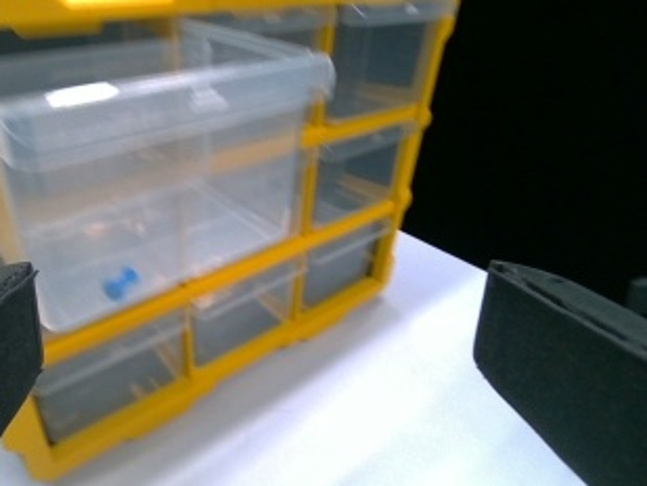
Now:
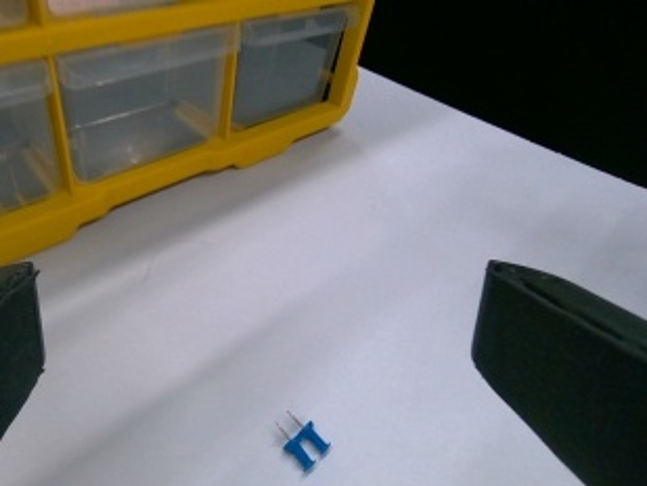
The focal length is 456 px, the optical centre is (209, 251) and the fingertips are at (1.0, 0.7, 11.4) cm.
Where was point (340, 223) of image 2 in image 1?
[389, 388]
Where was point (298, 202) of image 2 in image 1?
[354, 369]
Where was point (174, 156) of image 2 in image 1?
[259, 338]
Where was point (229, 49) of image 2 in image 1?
[298, 271]
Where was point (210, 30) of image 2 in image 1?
[286, 260]
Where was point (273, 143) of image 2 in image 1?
[331, 318]
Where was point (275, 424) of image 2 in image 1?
out of view
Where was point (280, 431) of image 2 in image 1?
out of view
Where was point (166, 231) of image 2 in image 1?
[257, 401]
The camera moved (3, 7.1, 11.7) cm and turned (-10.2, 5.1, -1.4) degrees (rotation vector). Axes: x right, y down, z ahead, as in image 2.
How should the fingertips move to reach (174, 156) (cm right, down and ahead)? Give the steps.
In image 1: (259, 338)
Lens distortion: small
Without the rotation = (259, 338) rotated by (10.2, -5.1, 1.4) degrees = (216, 256)
Parallax in y = 256 − 156 = 100 px
Pixels from centre = 256 − 251 = 5 px
Depth = (focal length × move down − pixels from centre × move ahead) / parallax = (456 × 7.1 − 5 × 11.7) / 100 = (3237.6 − 58.5) / 100 = 3179.1 / 100 = 31.8 cm
Right of the camera = (x − centre x) × depth / focal length = (174 − 209) × 31.8 / 456 = -2.4 cm
Down from the camera = (y − centre y) × depth / focal length = (156 − 251) × 31.8 / 456 = -6.6 cm
From the fingertips = (right, down, depth) − fingertips = (-2.4, -6.6, 31.8) − (1.0, 0.7, 11.4) = (-3.4, -7.3, 20.4) cm
Between the fingers? no
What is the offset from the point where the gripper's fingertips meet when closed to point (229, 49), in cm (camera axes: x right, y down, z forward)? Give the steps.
In image 1: (298, 271)
Lens distortion: small
Without the rotation = (298, 271) rotated by (10.2, -5.1, 1.4) degrees = (257, 191)
Parallax in y = 191 − 49 = 142 px
Pixels from centre = 191 − 251 = -60 px
Depth = (focal length × move down − pixels from centre × move ahead) / parallax = (456 × 7.1 − (-60) × 11.7) / 142 = (3237.6 − (-702)) / 142 = 3939.6 / 142 = 27.7 cm
Right of the camera = (x − centre x) × depth / focal length = (229 − 209) × 27.7 / 456 = 1.2 cm
Down from the camera = (y − centre y) × depth / focal length = (49 − 251) × 27.7 / 456 = -12.3 cm
From the fingertips = (right, down, depth) − fingertips = (1.2, -12.3, 27.7) − (1.0, 0.7, 11.4) = (0.2, -13.0, 16.3) cm
Between the fingers? no
